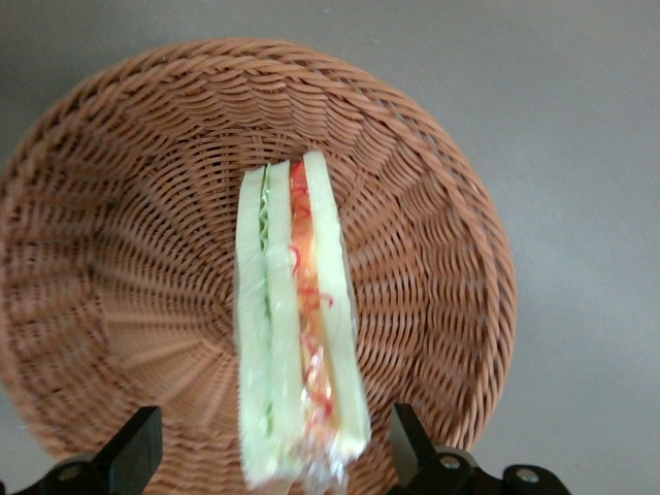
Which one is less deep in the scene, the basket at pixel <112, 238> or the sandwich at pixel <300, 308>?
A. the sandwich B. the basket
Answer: A.
